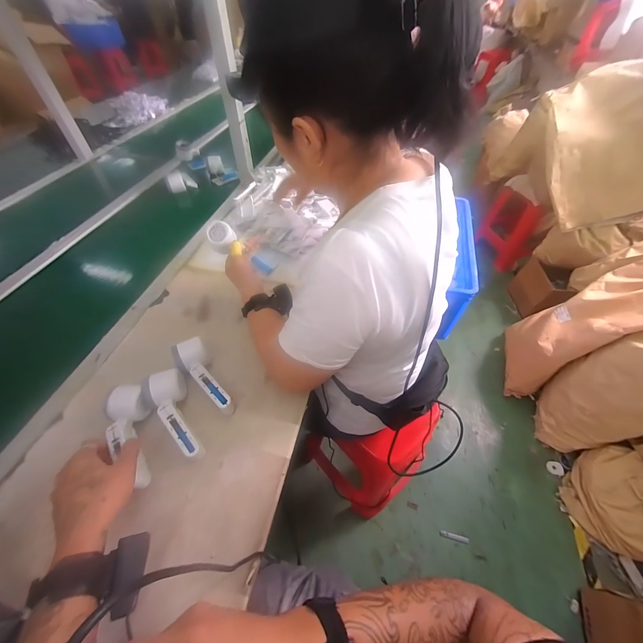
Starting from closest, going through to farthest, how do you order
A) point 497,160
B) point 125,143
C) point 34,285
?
point 34,285, point 125,143, point 497,160

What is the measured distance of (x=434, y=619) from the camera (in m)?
0.290

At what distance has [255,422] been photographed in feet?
1.617

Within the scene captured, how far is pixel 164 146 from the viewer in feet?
4.529

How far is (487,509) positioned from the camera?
100.1 cm

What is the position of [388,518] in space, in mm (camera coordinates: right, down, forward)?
(231, 678, 986)

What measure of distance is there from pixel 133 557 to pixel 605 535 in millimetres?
1361

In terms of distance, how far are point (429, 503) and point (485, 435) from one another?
368 millimetres

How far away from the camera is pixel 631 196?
3.912ft

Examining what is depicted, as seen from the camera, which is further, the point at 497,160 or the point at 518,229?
the point at 497,160

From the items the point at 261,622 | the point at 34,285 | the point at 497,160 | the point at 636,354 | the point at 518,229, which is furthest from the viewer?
the point at 497,160

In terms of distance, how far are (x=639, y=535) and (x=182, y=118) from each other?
2414mm

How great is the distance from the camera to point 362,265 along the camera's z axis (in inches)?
13.11

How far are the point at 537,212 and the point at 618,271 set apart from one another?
0.527m

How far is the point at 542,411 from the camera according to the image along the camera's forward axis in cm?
114.3

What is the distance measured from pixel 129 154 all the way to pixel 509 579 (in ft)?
6.833

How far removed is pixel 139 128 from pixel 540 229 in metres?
2.007

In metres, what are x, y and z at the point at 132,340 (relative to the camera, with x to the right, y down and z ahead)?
(-0.375, 0.038, 0.568)

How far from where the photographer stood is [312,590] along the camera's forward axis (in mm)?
483

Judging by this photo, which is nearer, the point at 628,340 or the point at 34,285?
the point at 34,285

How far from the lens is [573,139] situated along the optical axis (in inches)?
47.00

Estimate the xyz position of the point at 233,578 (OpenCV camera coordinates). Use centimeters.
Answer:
(-11.4, 33.3, 37.1)
